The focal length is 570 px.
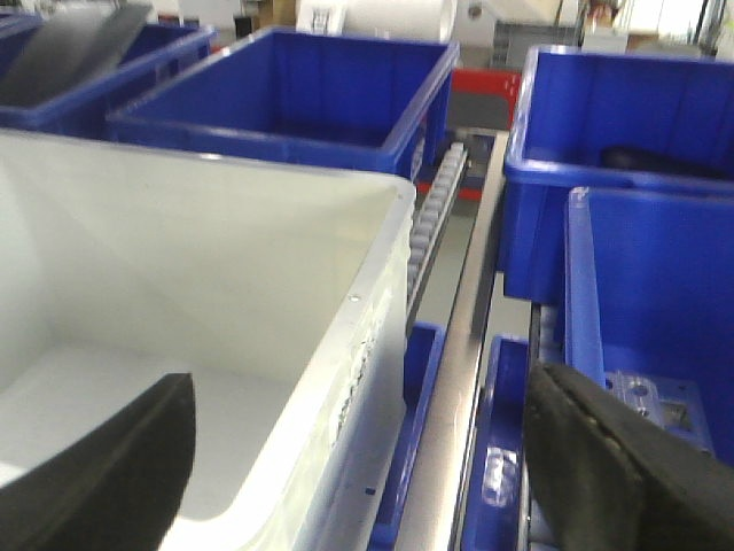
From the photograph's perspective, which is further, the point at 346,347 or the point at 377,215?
the point at 377,215

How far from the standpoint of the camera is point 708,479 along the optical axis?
0.080 meters

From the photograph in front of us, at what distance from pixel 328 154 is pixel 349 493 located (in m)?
0.354

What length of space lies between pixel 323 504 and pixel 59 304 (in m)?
0.390

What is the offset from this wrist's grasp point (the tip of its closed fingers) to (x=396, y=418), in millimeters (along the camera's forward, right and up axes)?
(374, 25, -110)

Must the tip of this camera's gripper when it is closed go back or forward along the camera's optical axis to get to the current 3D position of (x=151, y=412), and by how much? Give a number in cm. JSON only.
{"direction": "back", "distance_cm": 2.7}

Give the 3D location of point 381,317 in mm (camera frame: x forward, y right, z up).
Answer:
(359, 9, -38)

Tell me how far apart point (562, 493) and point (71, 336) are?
0.587 metres

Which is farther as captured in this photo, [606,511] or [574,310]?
[574,310]

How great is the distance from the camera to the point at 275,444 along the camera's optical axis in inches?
8.88

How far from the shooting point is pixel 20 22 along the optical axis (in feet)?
3.251

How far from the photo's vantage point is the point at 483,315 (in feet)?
1.976

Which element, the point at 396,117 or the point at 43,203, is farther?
the point at 396,117

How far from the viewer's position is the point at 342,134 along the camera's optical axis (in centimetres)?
105.6

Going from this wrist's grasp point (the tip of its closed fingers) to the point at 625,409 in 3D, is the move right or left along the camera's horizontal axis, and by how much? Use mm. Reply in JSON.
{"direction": "right", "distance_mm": 46}

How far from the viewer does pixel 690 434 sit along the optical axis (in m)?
0.477

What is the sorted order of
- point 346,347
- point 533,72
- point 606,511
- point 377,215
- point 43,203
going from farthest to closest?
point 533,72, point 43,203, point 377,215, point 346,347, point 606,511

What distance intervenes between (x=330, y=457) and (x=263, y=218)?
21.6 cm

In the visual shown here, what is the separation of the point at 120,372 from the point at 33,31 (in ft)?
2.459

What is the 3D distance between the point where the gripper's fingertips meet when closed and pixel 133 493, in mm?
51

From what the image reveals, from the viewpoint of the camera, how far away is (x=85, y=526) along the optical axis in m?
0.067

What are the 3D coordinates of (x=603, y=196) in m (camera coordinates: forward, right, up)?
(0.525, 0.217, 0.055)

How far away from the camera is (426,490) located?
1.374 ft

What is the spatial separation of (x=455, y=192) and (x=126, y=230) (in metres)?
0.587

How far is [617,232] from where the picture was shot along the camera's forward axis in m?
0.536

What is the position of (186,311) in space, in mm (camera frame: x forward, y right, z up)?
(525, -166, -50)

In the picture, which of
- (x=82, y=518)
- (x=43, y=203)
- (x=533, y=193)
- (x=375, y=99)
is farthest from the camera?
(x=375, y=99)
